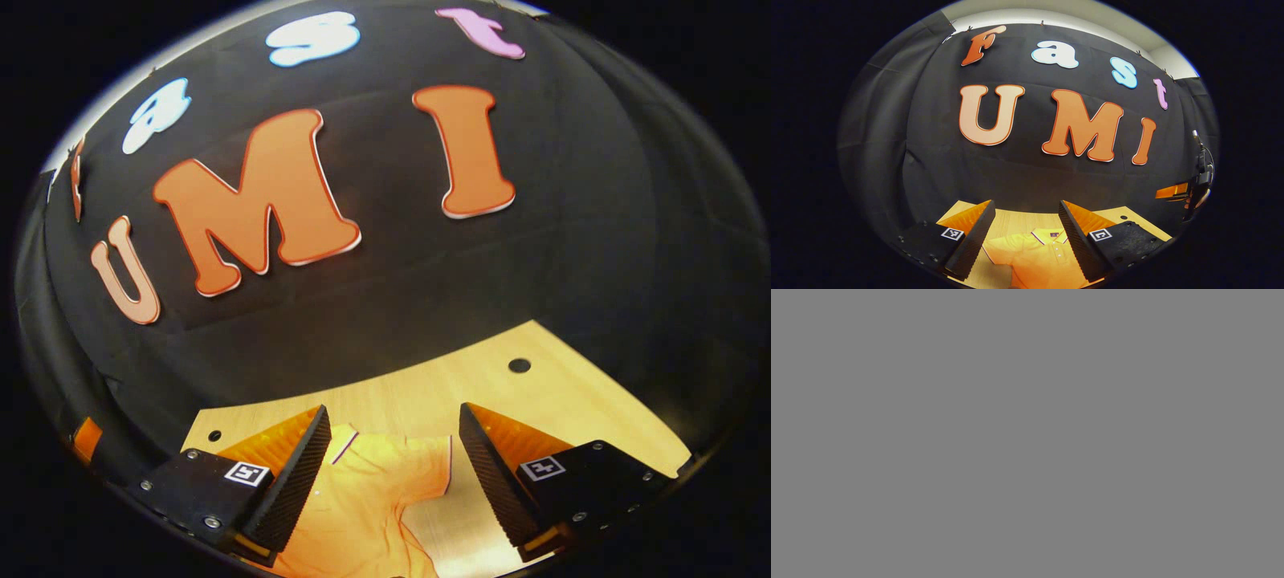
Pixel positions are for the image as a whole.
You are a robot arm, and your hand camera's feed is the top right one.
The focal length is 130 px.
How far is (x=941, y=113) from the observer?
53.3 centimetres

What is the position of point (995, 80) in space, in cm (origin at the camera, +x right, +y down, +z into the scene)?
(-14.9, -36.4, 52.2)

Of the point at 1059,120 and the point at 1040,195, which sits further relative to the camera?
the point at 1040,195

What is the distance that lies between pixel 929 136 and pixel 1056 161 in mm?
645

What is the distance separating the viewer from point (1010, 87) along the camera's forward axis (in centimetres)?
52.8

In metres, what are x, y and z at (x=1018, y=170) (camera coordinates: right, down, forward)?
(-0.040, 0.125, 0.592)

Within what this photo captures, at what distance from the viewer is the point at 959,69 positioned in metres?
0.498

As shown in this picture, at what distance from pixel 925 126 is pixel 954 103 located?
205mm

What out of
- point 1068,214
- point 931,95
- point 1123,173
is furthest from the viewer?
point 1123,173

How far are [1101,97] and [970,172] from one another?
781 mm

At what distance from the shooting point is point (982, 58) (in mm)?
494

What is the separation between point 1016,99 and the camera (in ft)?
1.764

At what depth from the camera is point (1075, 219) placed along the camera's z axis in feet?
0.324

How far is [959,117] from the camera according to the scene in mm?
555

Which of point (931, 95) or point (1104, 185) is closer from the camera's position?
point (931, 95)

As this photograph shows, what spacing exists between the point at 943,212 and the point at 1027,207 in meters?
0.523

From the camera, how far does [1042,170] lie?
0.589m
